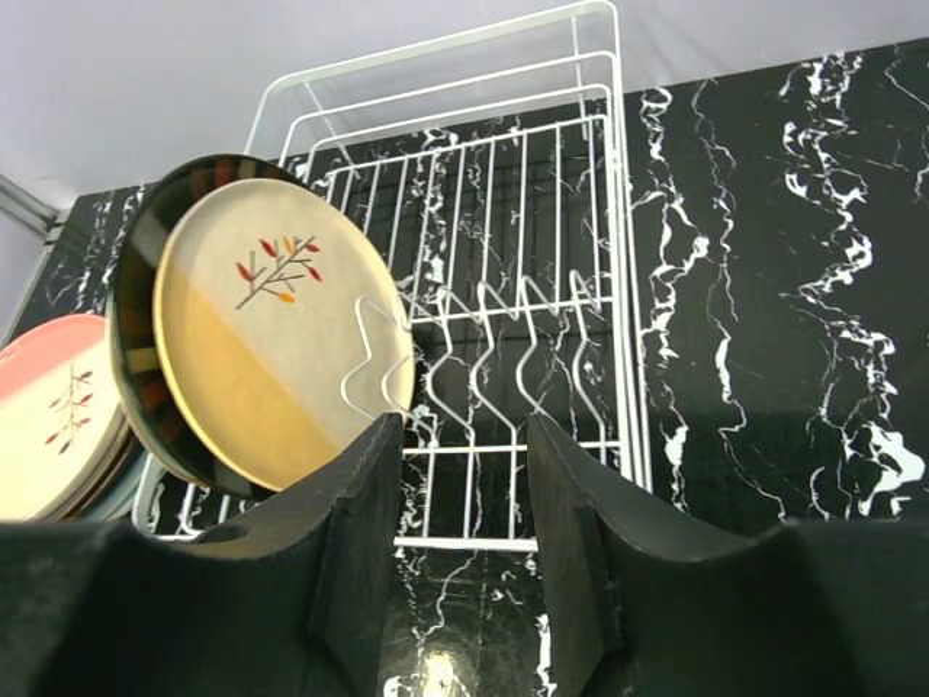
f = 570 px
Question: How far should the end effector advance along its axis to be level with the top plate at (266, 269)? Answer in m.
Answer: 0.192 m.

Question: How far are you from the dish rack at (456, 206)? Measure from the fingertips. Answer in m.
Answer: 0.412 m.

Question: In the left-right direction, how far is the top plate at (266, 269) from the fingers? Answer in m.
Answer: Left 0.127 m.

